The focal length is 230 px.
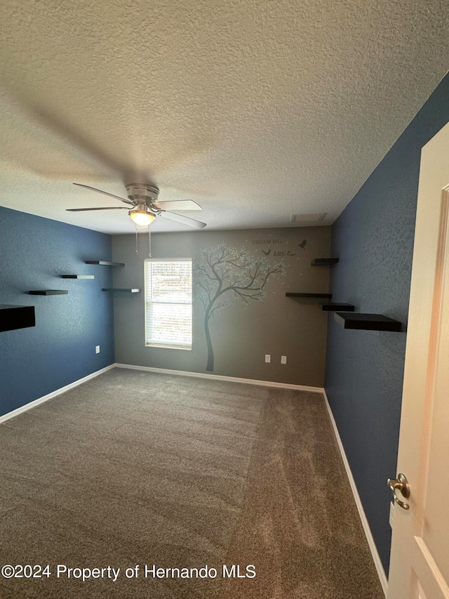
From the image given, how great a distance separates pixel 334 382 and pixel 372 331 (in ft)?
4.64

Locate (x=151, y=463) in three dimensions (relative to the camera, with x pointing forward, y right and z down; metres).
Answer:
(2.05, -0.64, 1.45)

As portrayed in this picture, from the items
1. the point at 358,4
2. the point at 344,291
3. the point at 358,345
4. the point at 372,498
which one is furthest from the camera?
the point at 344,291

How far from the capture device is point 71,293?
11.6 ft

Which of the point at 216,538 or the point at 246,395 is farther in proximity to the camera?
the point at 246,395

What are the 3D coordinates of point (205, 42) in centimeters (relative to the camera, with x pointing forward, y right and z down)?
(76, -6, -84)

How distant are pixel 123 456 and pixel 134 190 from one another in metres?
2.36

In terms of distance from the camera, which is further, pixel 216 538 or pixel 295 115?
pixel 216 538

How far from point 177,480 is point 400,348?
75.0 inches

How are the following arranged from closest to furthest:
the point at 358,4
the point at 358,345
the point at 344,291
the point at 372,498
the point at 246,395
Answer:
the point at 358,4
the point at 372,498
the point at 358,345
the point at 344,291
the point at 246,395

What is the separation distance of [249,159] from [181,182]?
2.15 ft

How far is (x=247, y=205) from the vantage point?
8.10 feet

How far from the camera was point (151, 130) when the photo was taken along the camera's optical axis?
122cm

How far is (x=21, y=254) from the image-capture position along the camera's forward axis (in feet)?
9.34

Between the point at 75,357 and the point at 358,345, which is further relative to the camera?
the point at 75,357

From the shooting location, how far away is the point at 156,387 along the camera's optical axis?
355 centimetres

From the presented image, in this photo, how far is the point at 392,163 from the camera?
4.39ft

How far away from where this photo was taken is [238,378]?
3.79 meters

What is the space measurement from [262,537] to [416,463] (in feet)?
4.25

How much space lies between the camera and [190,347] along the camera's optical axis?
13.2ft

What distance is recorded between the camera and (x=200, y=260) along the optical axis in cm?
382

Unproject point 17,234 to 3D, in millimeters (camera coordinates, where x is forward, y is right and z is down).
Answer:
(2801, -2496, -780)

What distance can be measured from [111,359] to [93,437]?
83.8 inches
